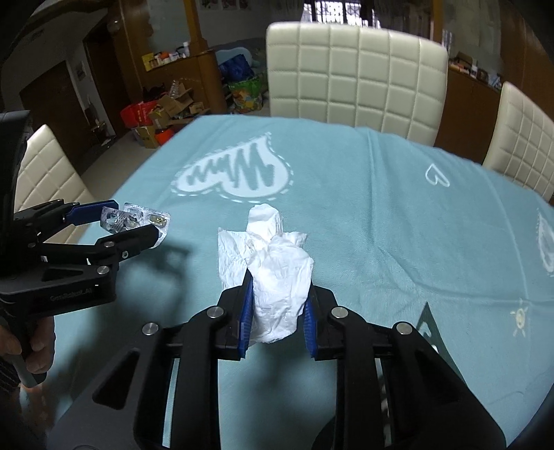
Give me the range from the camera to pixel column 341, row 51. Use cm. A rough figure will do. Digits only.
32
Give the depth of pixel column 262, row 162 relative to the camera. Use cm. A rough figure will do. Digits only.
28
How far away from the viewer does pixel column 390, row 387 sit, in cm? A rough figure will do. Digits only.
5
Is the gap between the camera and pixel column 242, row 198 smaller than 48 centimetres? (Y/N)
Y
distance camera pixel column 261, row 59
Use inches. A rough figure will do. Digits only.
123
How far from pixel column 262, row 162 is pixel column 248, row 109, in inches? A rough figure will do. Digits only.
92
